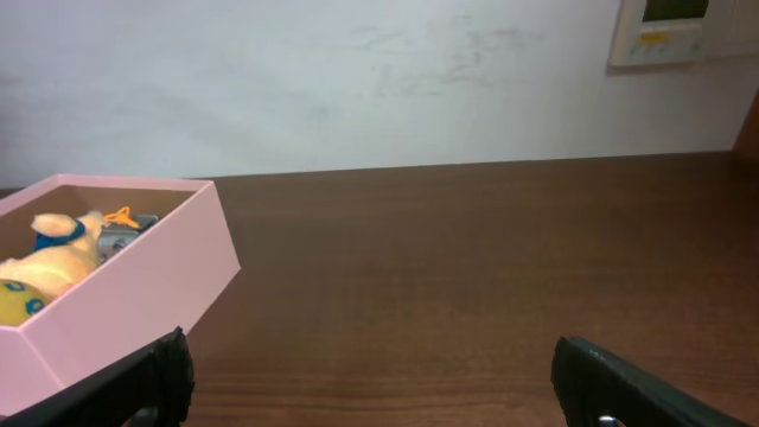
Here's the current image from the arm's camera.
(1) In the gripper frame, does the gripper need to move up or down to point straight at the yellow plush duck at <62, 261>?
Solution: Down.
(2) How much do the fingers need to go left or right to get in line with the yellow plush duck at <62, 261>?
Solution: Left: 27.6 cm.
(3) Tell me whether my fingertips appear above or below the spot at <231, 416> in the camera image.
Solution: Above.
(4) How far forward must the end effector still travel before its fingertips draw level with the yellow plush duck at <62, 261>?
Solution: 21.2 cm.
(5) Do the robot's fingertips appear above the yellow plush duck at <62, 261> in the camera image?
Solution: No.
